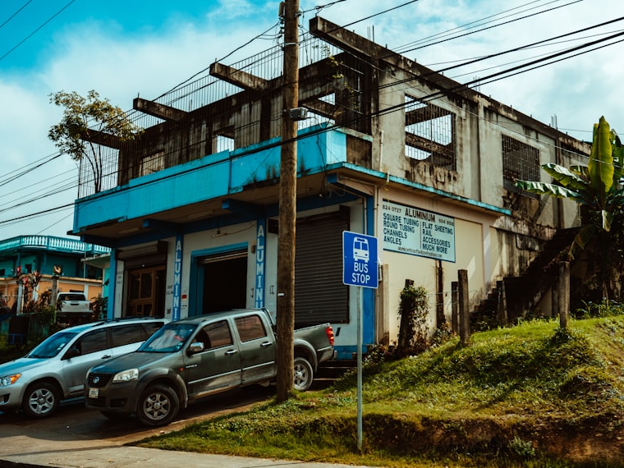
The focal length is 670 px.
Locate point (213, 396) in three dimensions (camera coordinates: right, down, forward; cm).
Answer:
(-202, 336, 1391)

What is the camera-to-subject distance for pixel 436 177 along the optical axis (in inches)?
675

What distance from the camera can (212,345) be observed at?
40.9ft

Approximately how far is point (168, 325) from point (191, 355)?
1226mm

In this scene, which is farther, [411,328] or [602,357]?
[411,328]

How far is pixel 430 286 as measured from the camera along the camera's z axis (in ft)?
54.6

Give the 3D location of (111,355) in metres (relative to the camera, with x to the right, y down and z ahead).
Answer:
(-4.32, 2.61, 14.55)

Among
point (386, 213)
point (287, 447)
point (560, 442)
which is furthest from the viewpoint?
point (386, 213)

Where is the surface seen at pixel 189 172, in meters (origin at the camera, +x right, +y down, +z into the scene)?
(-3.32, -1.66, 18.19)

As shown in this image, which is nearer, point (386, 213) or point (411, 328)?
point (411, 328)

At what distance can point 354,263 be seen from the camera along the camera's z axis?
366 inches

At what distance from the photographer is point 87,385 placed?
12052mm

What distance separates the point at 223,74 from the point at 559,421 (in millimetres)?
11974

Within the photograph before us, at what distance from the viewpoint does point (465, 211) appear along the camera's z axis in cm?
1811

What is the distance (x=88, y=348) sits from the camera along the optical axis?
47.5ft

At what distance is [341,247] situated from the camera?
16246mm

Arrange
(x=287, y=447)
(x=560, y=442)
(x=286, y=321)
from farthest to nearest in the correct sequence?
(x=286, y=321) → (x=287, y=447) → (x=560, y=442)

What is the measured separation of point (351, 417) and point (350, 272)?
226cm

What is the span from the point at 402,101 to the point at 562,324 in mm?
8093

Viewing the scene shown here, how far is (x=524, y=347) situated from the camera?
10854 mm

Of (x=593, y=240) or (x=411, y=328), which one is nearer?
(x=411, y=328)

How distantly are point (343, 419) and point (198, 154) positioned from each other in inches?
471

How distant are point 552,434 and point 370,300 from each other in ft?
23.8
